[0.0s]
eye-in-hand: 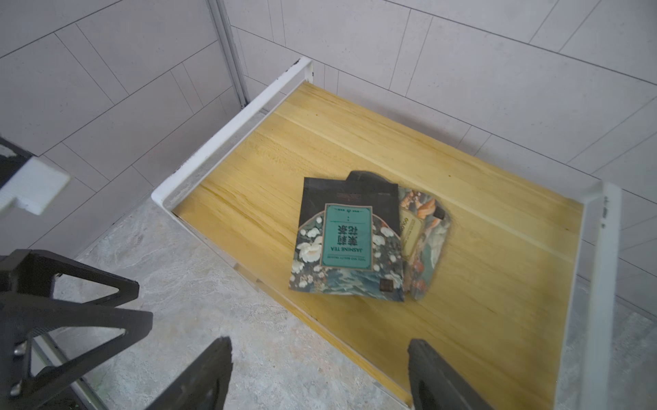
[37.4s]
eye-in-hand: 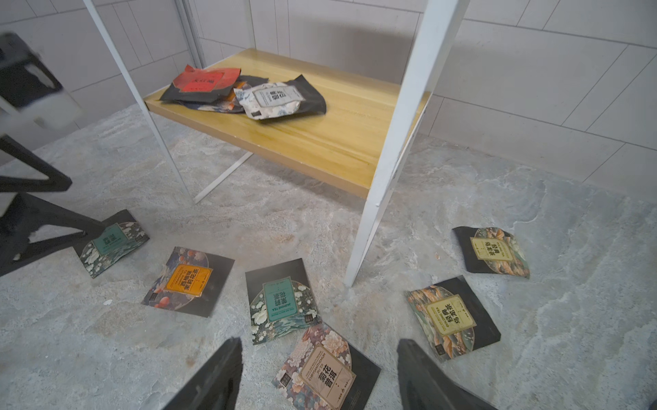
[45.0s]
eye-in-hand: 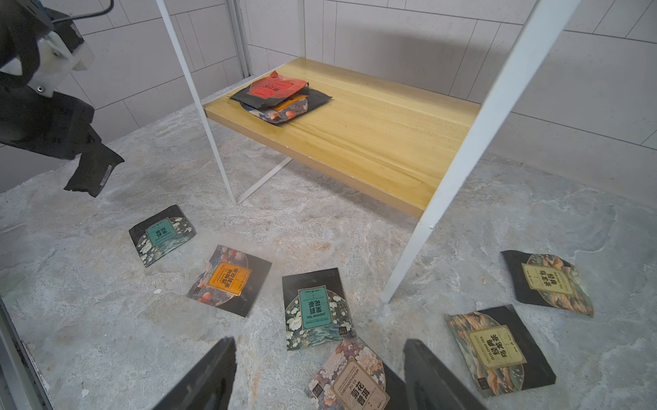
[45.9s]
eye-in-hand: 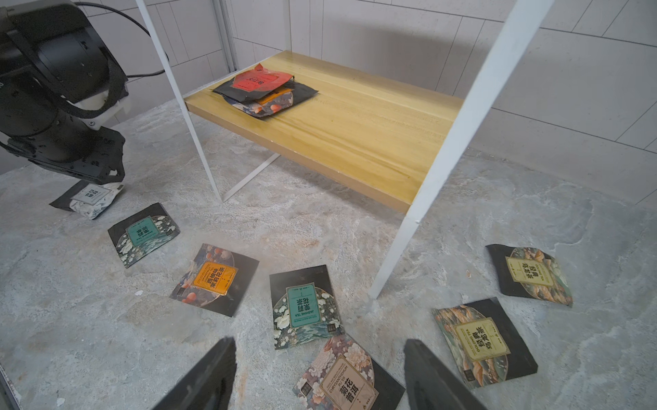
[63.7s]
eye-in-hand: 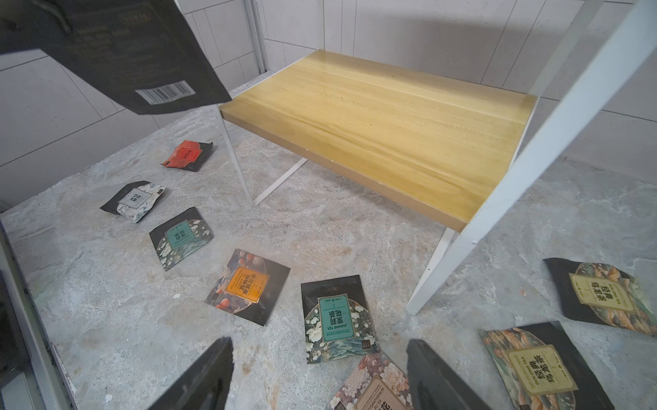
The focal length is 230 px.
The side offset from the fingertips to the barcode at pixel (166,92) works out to twelve centimetres left.
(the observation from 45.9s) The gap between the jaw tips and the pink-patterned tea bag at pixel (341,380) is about nineteen centimetres.
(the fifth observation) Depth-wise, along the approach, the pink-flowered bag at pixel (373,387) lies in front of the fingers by eight centimetres.
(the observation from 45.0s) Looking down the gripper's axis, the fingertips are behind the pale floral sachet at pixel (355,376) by nine centimetres.
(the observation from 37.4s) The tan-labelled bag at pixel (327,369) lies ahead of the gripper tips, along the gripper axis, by nine centimetres.
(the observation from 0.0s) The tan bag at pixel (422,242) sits twelve centimetres from the gripper's fingertips.
